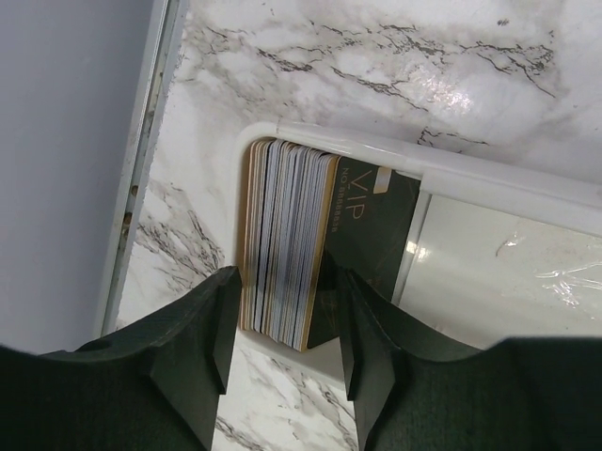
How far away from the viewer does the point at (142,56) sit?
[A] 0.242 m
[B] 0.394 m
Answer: [A] 0.242 m
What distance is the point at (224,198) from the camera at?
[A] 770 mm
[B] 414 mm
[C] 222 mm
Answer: [C] 222 mm
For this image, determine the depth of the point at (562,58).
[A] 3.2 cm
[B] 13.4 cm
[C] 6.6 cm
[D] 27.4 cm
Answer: [B] 13.4 cm
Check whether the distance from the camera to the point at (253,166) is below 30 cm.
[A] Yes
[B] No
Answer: [A] Yes
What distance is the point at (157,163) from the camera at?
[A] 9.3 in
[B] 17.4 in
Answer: [A] 9.3 in
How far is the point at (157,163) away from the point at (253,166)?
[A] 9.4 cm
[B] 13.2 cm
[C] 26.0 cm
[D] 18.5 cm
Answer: [B] 13.2 cm
